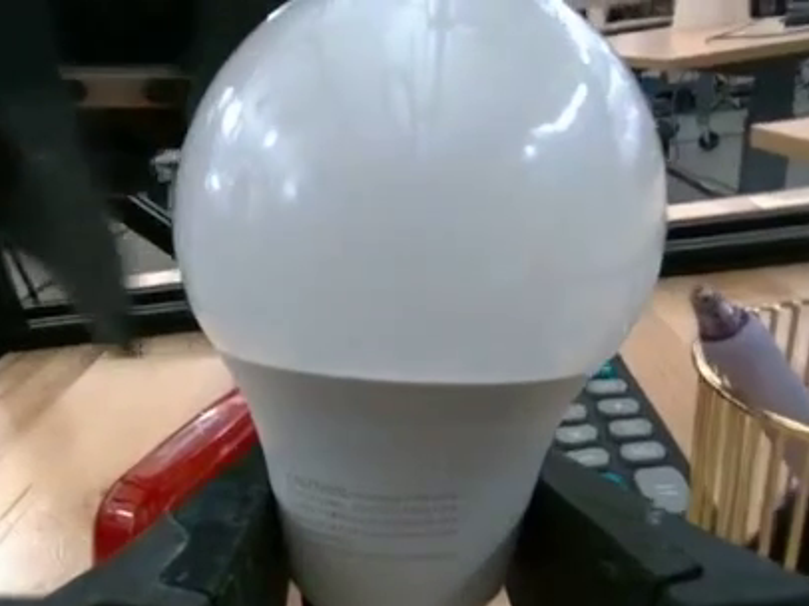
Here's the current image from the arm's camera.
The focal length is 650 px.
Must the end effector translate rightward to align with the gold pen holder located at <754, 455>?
yes
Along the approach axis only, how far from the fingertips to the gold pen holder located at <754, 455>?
Looks like 3.0 cm.
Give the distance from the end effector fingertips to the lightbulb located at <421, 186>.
About 6.2 cm.
